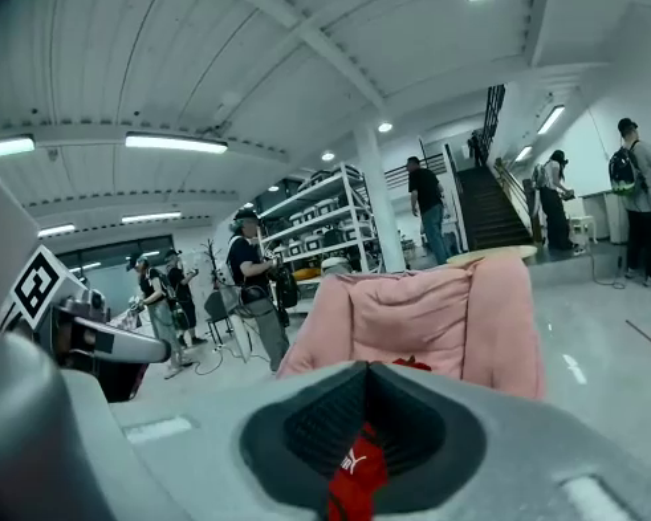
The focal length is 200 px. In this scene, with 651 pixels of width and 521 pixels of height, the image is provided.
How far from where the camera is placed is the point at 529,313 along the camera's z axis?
27.3 centimetres

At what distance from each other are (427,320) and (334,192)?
299.6 cm

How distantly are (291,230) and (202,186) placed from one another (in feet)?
9.20

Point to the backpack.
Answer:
(350,488)

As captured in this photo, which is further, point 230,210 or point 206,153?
point 230,210

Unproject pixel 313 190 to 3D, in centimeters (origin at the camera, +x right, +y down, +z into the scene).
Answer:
(-19.7, -106.5, 301.1)

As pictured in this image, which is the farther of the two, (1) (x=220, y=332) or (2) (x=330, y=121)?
(1) (x=220, y=332)

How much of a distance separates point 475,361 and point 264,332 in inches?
73.97

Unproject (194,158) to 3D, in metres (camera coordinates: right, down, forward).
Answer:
(-2.435, -1.827, 3.254)

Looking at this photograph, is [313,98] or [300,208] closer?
[313,98]

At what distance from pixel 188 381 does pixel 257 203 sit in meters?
5.63

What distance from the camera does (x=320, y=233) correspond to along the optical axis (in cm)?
353.3

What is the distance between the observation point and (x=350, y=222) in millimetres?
3126

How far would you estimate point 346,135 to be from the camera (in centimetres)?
325.2

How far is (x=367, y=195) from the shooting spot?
10.051 ft

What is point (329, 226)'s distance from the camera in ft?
12.02

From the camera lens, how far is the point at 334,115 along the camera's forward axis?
2.98 m

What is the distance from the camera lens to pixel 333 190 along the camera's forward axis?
3113 millimetres
